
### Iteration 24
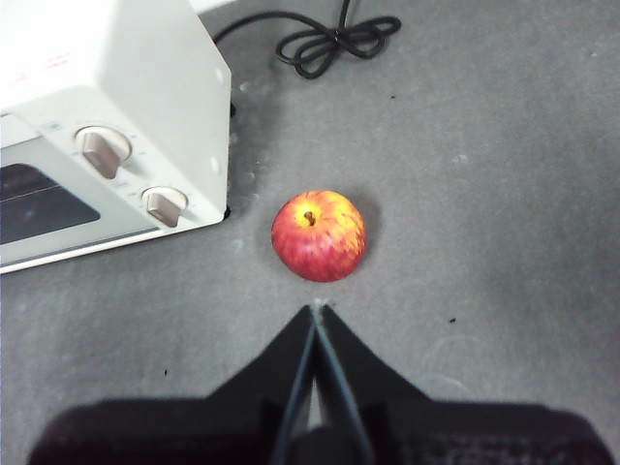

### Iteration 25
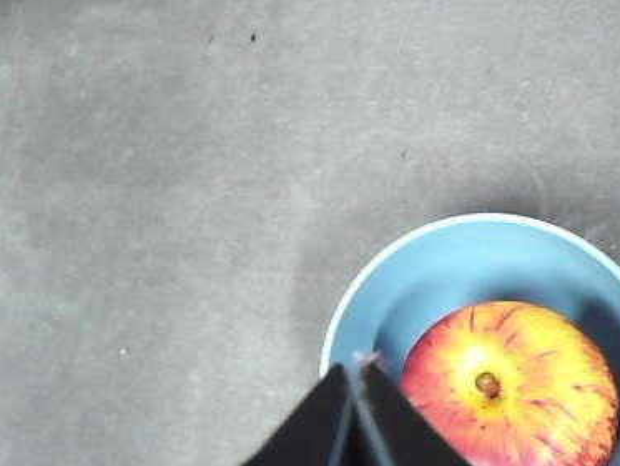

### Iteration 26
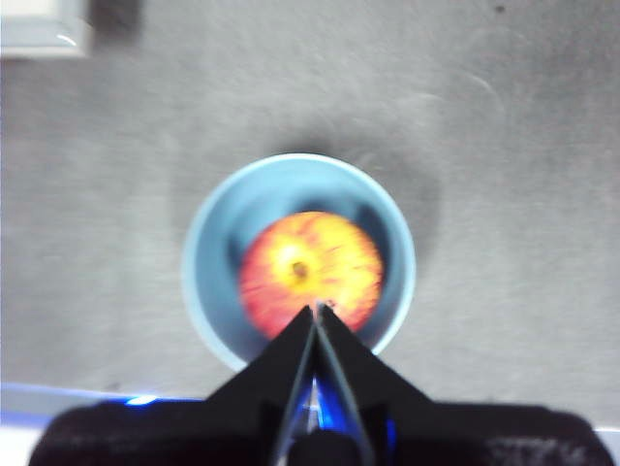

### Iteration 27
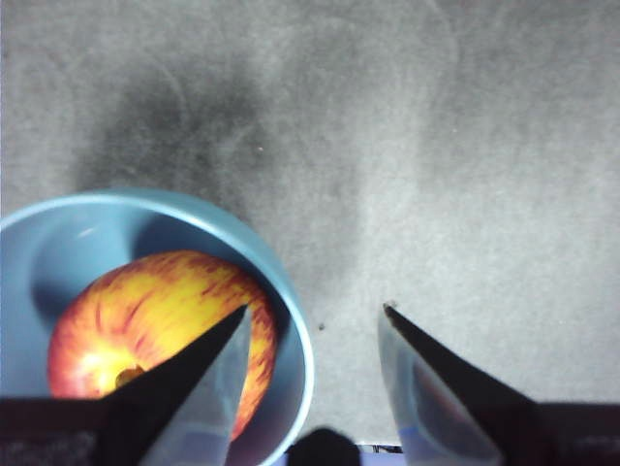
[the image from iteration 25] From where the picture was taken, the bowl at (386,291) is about 11.7 in away.
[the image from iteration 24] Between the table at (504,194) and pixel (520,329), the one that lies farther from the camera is the table at (504,194).
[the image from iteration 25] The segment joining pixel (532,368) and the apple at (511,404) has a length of 0.6 in.
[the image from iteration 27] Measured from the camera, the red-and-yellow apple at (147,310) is 5.3 in away.
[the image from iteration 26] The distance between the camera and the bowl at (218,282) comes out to 10.4 in.
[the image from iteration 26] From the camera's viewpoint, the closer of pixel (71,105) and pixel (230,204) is pixel (230,204).
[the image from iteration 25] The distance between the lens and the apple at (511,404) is 9.5 in.
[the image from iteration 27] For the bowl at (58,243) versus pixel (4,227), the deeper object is the bowl at (58,243).
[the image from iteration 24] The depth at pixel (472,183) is 15.4 in.
